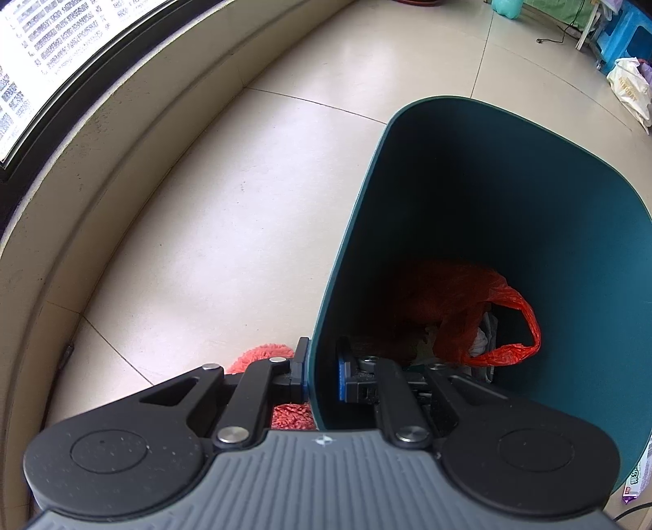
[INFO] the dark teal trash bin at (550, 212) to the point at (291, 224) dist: 14 inches
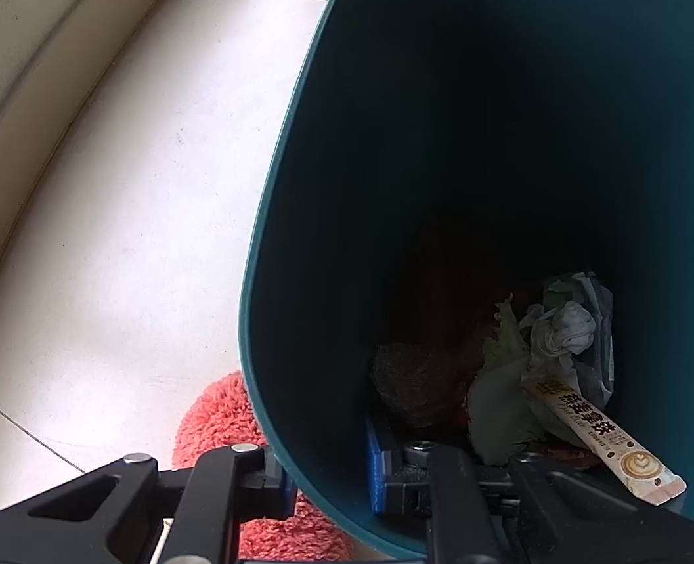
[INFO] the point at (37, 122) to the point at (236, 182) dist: 10 inches
